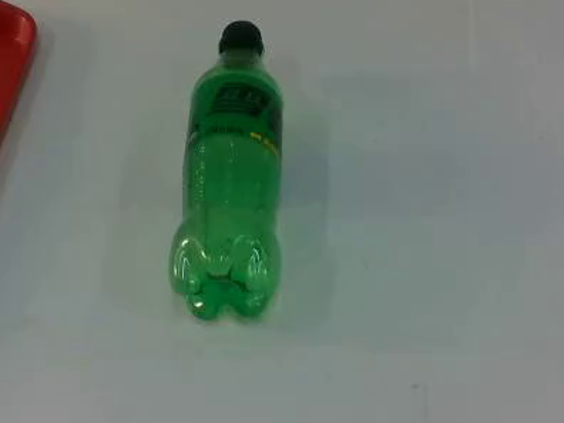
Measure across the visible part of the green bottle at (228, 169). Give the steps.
True span ~ 5.6 cm
Edges: (183, 169), (279, 170)
Span in the image = sqrt((279 - 183)**2 + (170 - 169)**2) = 96 px
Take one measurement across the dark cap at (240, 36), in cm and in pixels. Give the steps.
True span ~ 2.6 cm
Edges: (223, 35), (261, 38)
Span in the image = sqrt((261 - 223)**2 + (38 - 35)**2) = 38 px
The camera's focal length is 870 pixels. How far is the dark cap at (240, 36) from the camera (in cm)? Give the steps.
Depth = focal length * true span / span in the image = 870 * 2.6 / 38 = 59.5 cm
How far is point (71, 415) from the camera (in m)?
0.46
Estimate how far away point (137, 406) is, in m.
0.46
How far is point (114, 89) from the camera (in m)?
0.64
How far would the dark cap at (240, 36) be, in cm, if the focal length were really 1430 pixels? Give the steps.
Depth = focal length * true span / span in the image = 1430 * 2.6 / 38 = 97.8 cm
